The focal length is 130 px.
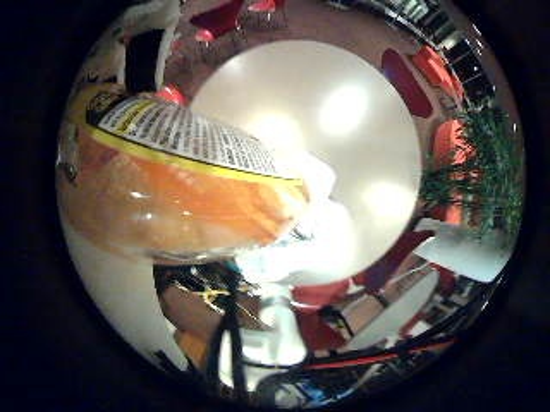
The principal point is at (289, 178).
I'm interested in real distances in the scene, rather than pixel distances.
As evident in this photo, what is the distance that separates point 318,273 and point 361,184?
31.4 cm

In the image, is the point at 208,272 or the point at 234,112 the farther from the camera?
the point at 208,272

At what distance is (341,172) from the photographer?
0.366m

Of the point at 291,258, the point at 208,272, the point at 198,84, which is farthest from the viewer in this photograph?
the point at 198,84

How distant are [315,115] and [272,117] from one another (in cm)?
13.0

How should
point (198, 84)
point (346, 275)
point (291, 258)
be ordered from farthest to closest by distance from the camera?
point (198, 84)
point (346, 275)
point (291, 258)

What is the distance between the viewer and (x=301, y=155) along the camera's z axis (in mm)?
328

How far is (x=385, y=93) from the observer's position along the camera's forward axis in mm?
407

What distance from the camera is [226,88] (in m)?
0.357

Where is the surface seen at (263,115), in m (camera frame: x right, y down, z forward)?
(-0.081, -0.166, 0.362)

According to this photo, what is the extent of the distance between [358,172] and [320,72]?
14.55 inches

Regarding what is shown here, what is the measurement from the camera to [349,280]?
0.705m

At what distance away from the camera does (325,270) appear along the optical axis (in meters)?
0.340

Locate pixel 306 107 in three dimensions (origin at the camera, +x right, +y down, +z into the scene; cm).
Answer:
(4.8, -19.9, 37.3)

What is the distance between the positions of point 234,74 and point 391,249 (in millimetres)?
1159

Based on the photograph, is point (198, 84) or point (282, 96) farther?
point (198, 84)

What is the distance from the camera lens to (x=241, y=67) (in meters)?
0.367

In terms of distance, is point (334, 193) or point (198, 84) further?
point (198, 84)

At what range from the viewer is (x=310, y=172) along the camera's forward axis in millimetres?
294

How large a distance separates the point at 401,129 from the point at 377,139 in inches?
6.20

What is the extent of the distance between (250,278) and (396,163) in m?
0.566

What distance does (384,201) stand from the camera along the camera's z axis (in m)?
0.373

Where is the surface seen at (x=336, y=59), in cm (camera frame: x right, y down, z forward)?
(18.0, -45.3, 39.6)
